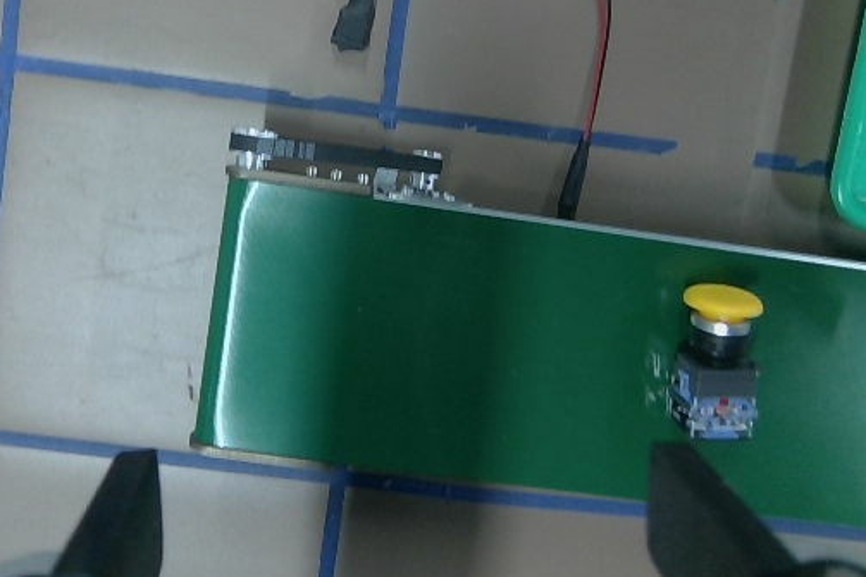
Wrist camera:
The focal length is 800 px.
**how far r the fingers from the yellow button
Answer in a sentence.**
Distance is 33.1 centimeters.

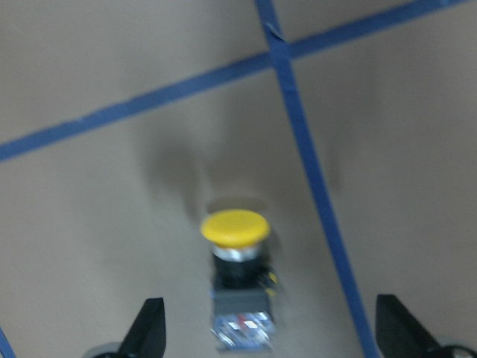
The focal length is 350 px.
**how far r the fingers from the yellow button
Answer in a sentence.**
Distance is 5.0 centimeters.

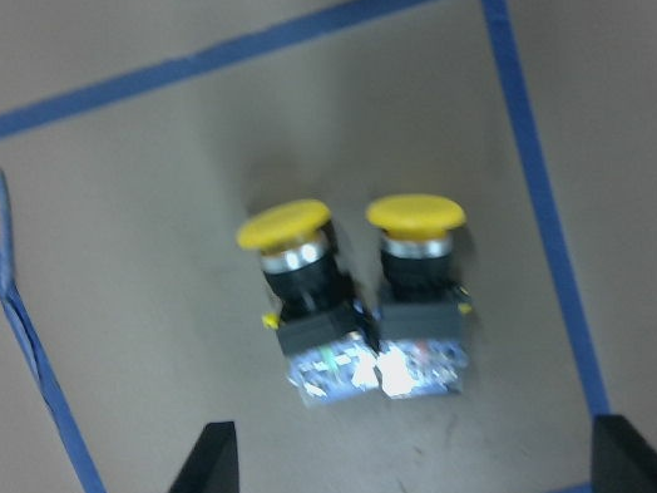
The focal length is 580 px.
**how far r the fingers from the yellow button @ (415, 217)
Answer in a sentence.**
Distance is 9.0 centimeters.

